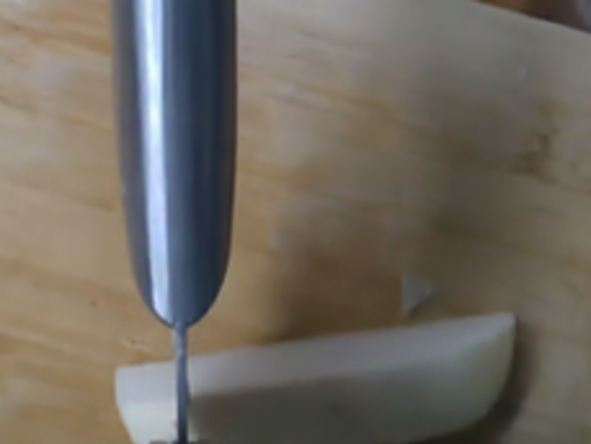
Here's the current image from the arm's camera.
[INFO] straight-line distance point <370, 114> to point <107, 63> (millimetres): 69
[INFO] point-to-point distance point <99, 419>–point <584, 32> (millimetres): 162
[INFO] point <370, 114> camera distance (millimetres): 302
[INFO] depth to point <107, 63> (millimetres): 295
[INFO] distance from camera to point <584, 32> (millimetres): 304
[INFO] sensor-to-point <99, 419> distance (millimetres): 312
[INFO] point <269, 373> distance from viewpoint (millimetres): 300
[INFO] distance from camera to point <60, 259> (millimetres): 304
